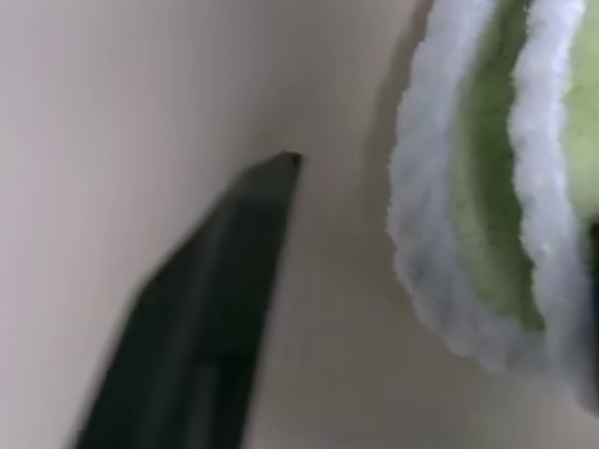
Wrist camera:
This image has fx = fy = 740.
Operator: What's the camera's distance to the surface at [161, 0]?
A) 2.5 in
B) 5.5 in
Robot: B
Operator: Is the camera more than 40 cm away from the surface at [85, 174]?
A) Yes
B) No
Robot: B
